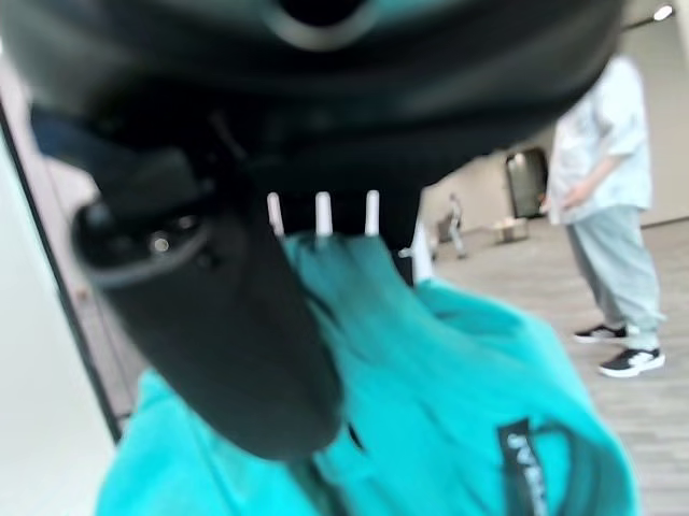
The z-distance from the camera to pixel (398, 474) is 3 inches.
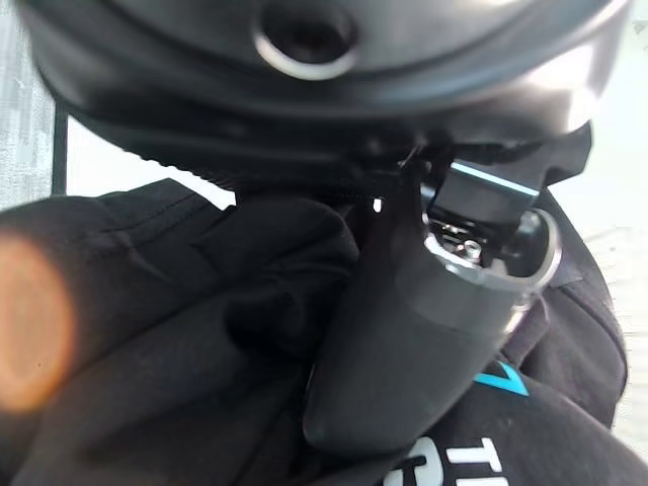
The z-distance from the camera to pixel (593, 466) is 3 inches.
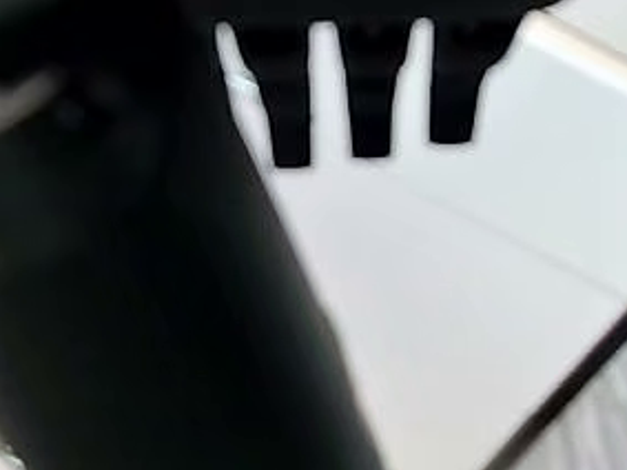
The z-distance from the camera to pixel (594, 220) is 45 inches.
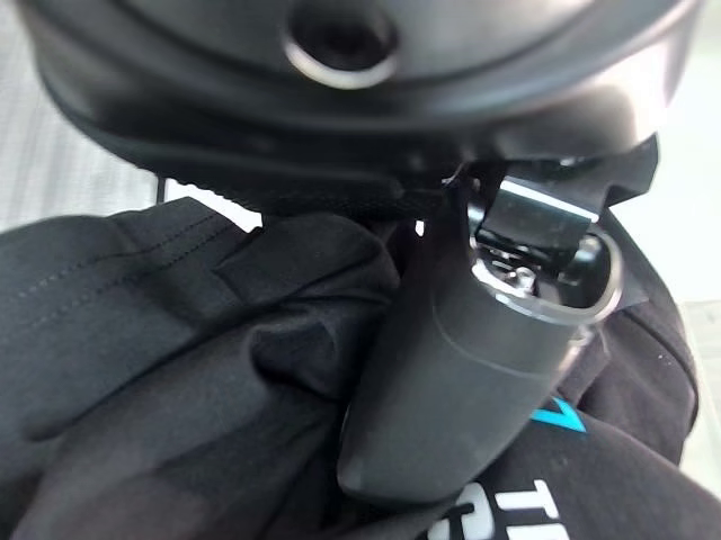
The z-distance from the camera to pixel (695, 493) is 4 inches.
